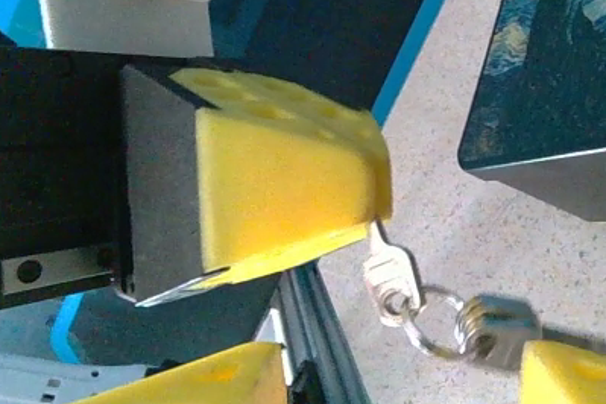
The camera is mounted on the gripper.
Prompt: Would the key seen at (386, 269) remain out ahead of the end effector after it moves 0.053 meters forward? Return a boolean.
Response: False

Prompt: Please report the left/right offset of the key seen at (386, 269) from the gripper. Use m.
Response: 0.003 to the left

